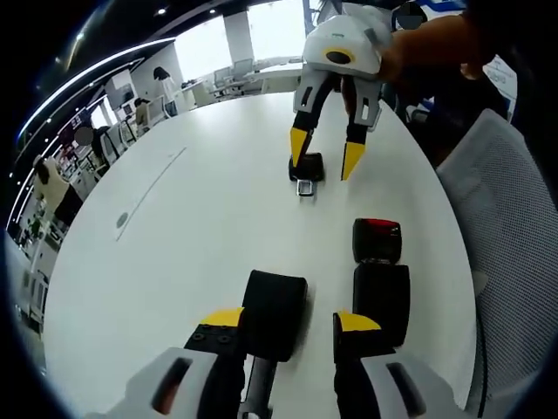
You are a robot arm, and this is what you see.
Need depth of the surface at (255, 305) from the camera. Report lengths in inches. 5.5 in from the camera.
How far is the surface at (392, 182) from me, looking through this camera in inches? The camera is 10.0 in from the surface at (392, 182).
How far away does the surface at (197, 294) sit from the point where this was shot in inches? It's about 7.1 in away.
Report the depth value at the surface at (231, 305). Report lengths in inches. 6.8 in.
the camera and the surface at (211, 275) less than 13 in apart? yes
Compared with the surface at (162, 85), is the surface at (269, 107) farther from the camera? no
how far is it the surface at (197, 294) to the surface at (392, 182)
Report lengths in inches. It comes to 12.3 in.
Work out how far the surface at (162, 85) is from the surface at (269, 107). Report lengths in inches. approx 143.9 in
